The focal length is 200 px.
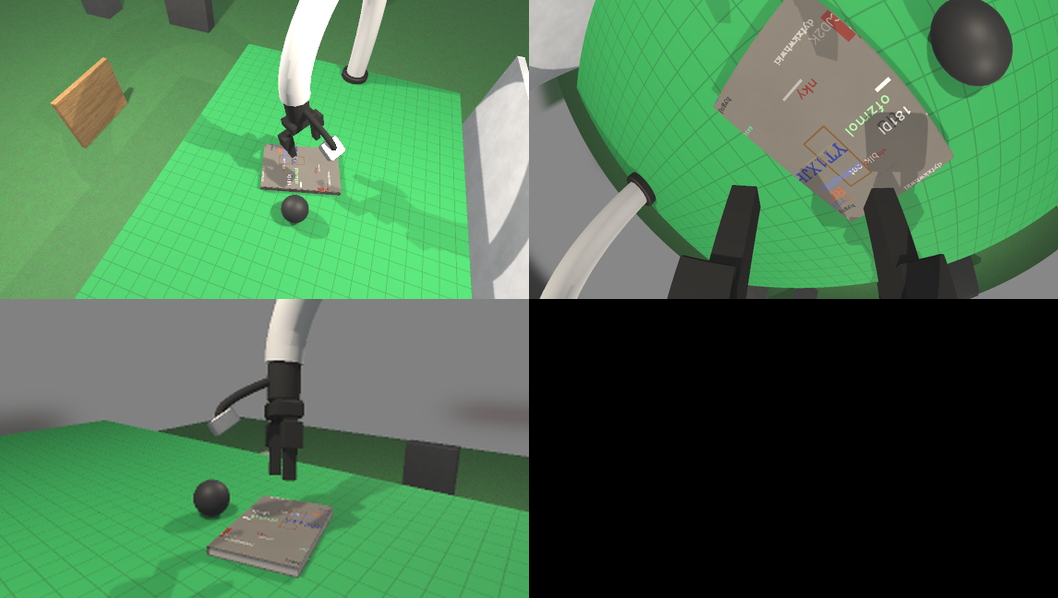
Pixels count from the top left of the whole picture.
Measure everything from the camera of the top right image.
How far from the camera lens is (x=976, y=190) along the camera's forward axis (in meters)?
0.174

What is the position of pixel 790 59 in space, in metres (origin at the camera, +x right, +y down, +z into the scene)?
(-0.002, -0.073, 0.152)

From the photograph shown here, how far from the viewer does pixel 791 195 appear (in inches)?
9.87

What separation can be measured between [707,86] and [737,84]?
51 millimetres

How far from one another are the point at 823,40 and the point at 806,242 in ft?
0.934

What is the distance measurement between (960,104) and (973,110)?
1.9cm

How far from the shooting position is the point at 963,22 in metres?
0.069

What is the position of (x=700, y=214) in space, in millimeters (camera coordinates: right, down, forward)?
(-181, 129, 348)

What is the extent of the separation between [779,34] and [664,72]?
16.5cm

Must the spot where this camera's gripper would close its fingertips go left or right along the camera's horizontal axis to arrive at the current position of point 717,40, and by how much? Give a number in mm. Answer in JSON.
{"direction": "left", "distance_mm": 88}

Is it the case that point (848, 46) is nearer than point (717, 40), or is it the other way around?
point (848, 46)

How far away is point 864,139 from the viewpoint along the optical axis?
0.170 meters

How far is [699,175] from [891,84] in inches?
11.06

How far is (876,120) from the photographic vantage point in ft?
0.522

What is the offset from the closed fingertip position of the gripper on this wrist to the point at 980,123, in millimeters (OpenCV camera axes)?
(178, -53, 30)

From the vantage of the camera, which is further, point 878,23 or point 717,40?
point 717,40

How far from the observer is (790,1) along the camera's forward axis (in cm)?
12.6

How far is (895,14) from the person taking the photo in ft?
0.399

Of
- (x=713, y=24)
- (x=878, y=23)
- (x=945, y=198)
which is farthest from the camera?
(x=945, y=198)

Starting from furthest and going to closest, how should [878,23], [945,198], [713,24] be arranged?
[945,198] → [713,24] → [878,23]

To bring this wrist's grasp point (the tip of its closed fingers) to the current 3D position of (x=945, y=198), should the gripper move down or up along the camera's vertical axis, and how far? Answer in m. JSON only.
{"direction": "down", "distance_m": 0.034}

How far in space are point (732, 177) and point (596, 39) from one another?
15.12 inches

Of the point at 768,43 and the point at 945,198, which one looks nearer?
the point at 768,43

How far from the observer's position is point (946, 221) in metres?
0.209

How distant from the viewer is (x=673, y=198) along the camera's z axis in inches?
13.89

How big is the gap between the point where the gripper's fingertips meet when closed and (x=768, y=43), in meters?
0.125

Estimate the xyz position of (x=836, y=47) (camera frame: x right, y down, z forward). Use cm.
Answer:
(3.3, -7.9, 13.7)
